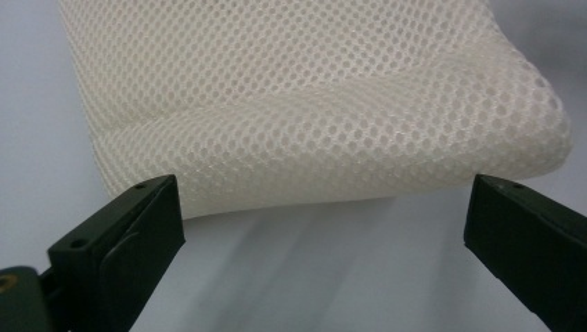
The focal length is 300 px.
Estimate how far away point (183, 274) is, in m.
0.135
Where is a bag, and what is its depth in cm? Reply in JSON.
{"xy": [332, 159], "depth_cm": 9.5}
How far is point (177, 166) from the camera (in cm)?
10.6
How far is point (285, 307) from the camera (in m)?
0.132
